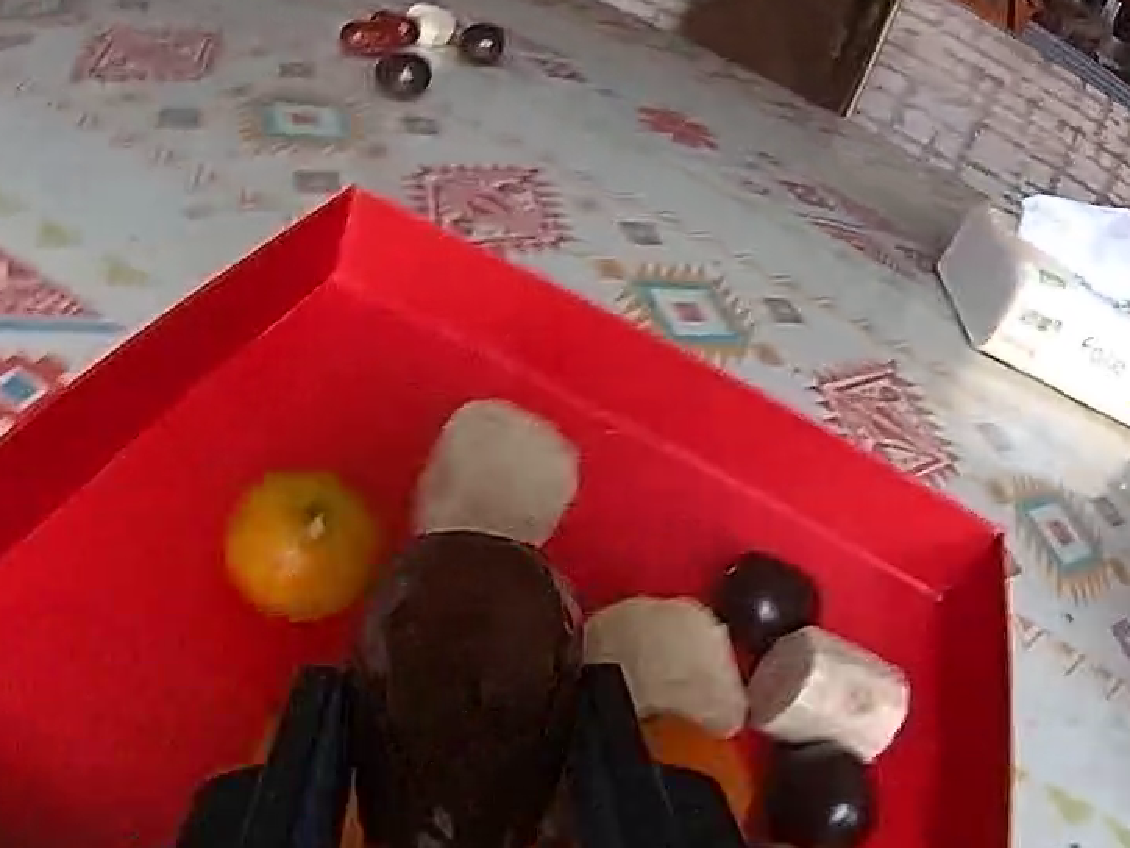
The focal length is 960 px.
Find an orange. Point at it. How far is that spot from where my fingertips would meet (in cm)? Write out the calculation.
Where the fingertips would meet: at (458, 693), depth: about 13.1 cm
Orange: at (303, 542), depth: about 19.6 cm
Ahead = object depth - fingertip depth = 19.6 - 13.1 = 6.5 cm
Right of the fingertips: about -3.2 cm
Down from the fingertips: about -1.4 cm
Total distance = sqrt(ahead^2 + right^2 + down^2) = sqrt(6.5^2 + (-3.2)^2 + (-1.4)^2) = 7.4 cm
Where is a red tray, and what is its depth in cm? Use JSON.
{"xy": [8, 697], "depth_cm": 17.5}
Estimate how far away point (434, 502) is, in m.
0.229
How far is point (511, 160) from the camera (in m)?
0.434
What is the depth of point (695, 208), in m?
0.456
